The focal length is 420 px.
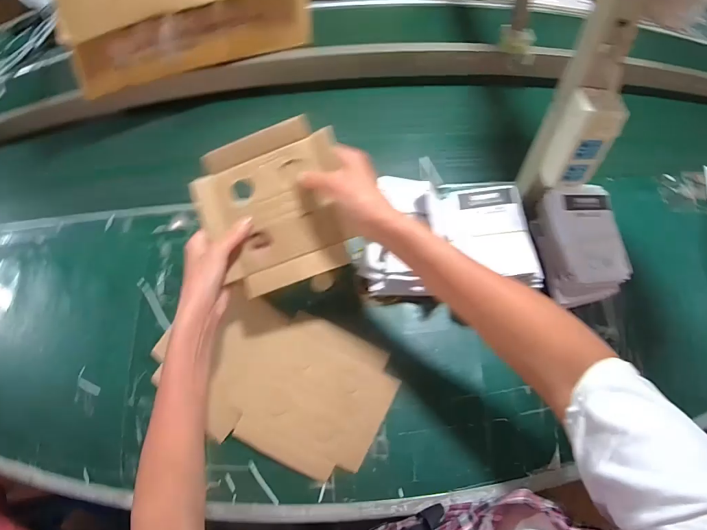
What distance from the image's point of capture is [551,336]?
12.40 inches

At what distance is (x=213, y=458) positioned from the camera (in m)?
0.440

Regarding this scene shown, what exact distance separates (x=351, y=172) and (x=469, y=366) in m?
0.264

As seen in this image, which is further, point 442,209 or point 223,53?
point 223,53

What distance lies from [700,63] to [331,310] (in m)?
0.702

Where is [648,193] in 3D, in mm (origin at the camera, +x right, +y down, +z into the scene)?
(475, -107, 552)

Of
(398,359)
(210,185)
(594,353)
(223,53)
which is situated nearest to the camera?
(594,353)

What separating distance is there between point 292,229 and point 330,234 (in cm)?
4.1

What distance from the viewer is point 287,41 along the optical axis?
594mm

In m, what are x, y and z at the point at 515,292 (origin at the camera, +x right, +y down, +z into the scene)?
(0.134, 0.024, 0.333)

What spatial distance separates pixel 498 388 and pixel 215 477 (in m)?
0.348

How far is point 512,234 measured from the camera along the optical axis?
48.0cm

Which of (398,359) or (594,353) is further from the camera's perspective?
(398,359)

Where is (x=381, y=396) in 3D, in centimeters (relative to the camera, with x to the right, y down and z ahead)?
(3.0, 14.9, 46.1)

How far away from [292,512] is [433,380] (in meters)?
0.225

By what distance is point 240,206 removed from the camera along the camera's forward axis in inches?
17.41

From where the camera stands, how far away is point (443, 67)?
622 millimetres

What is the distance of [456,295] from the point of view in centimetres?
35.6

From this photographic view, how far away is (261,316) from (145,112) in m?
0.400

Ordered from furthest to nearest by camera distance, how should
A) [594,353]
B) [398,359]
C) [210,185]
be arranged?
[398,359], [210,185], [594,353]

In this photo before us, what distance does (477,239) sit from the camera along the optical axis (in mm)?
479

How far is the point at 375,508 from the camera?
411 mm

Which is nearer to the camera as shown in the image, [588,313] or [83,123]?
[588,313]
